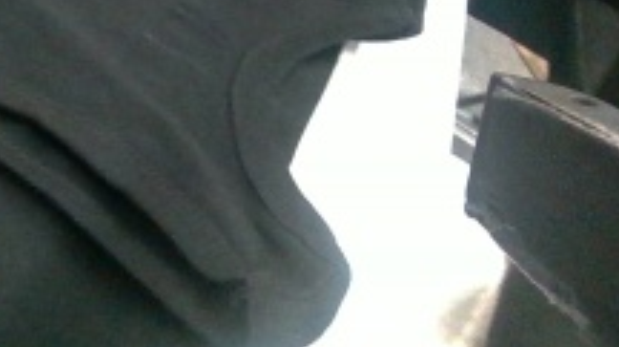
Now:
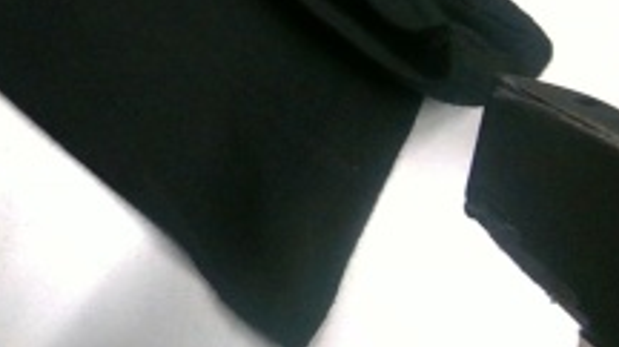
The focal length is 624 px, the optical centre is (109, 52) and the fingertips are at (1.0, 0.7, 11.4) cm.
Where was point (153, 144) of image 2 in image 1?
out of view
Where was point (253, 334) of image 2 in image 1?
out of view
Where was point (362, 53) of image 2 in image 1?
[170, 304]
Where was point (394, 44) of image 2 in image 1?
[201, 291]
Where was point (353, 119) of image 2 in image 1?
out of view
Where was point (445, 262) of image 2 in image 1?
out of view
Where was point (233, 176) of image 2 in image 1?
out of view
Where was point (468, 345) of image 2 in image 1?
out of view
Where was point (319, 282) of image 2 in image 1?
out of view
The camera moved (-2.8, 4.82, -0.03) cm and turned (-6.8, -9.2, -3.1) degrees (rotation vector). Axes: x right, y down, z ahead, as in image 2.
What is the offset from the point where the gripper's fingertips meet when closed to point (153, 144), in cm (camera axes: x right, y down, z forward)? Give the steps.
Same point in image 1: out of view, so can't triangulate
Depth by eye ~ 14.8 cm
Right of the camera = (x - centre x) * depth / focal length = (153 - 109) * 14.8 / 624 = 1.0 cm
Down from the camera = (y - centre y) * depth / focal length = (144 - 52) * 14.8 / 624 = 2.2 cm
Offset = (right, down, depth) - fingertips = (1.0, 2.2, 14.8) - (1.0, 0.7, 11.4) = (0.0, 1.5, 3.4) cm
Between the fingers? no
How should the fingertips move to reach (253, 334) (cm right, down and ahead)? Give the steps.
Same point in image 1: out of view, so can't triangulate
Depth by eye ~ 13.0 cm
Right of the camera = (x - centre x) * depth / focal length = (253 - 109) * 13.0 / 624 = 3.0 cm
Down from the camera = (y - centre y) * depth / focal length = (334 - 52) * 13.0 / 624 = 5.9 cm
Offset = (right, down, depth) - fingertips = (3.0, 5.9, 13.0) - (1.0, 0.7, 11.4) = (2.0, 5.2, 1.6) cm
Between the fingers? no
